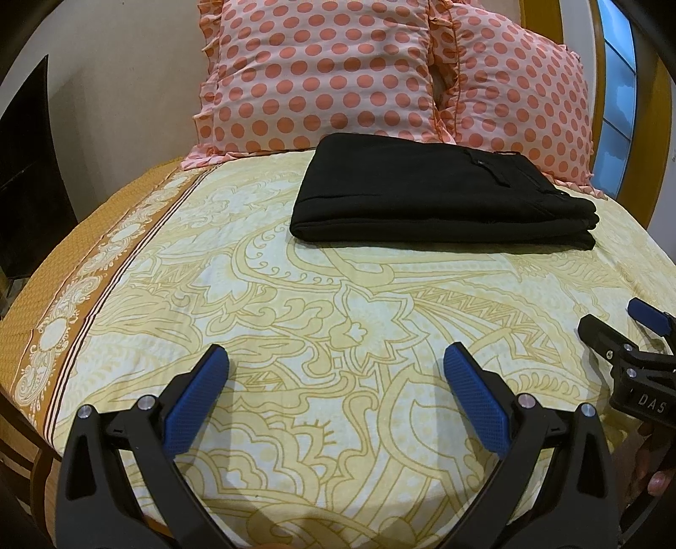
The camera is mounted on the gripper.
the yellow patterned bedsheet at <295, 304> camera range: 5.9 inches
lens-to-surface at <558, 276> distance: 6.6 inches
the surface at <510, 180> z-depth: 10.1 inches
